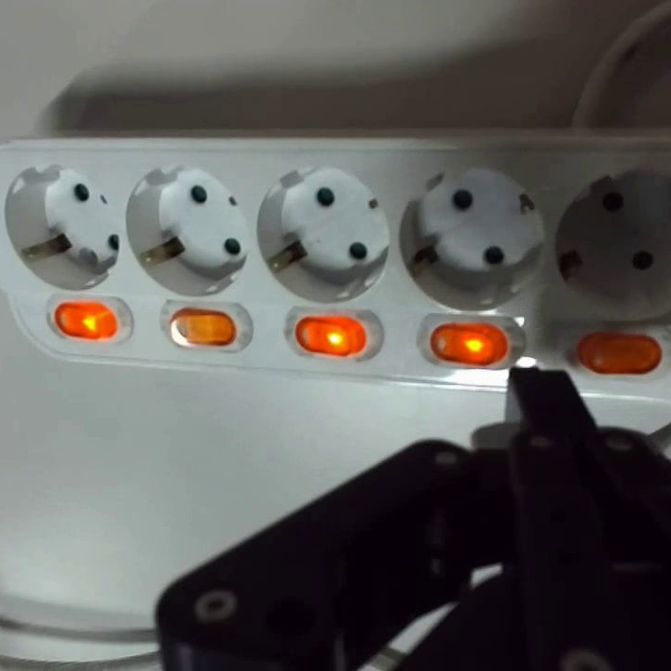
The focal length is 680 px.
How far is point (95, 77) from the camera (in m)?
0.231
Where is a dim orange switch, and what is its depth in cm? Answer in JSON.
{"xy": [619, 354], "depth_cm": 18.9}
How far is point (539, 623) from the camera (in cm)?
7.5
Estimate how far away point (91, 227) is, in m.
0.226
